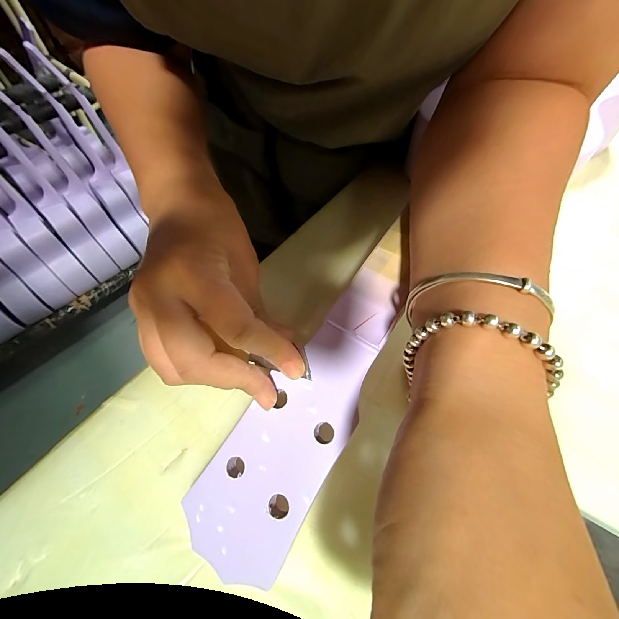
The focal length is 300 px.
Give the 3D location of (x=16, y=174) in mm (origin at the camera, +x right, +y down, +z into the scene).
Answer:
(-981, -453, 1001)

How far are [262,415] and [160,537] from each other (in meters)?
0.08

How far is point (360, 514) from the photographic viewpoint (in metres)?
0.16

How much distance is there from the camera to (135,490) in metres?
0.17

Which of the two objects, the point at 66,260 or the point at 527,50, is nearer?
the point at 527,50

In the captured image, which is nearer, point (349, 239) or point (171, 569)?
point (171, 569)

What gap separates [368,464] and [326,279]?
14.1 cm

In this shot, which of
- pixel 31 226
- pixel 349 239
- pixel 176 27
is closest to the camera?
pixel 176 27

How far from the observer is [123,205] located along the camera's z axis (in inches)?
38.48

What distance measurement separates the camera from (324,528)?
0.16m

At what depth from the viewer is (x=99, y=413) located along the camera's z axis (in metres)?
0.20

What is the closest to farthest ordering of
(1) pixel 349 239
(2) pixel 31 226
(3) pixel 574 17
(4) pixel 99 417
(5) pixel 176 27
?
(3) pixel 574 17
(5) pixel 176 27
(4) pixel 99 417
(1) pixel 349 239
(2) pixel 31 226

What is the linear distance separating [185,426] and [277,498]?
0.254 ft

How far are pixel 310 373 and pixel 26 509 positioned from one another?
0.585ft

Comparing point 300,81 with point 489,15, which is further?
point 300,81

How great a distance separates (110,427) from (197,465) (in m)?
0.07

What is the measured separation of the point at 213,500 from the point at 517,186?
0.21m

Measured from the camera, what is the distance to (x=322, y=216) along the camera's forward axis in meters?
0.30

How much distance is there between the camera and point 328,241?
0.920 feet

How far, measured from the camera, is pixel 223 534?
0.486 feet

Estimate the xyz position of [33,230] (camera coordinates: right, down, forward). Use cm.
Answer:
(-78.2, -22.5, 84.9)

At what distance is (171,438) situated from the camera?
18.6 cm

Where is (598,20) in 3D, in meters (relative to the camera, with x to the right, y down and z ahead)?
(0.131, -0.130, 0.135)
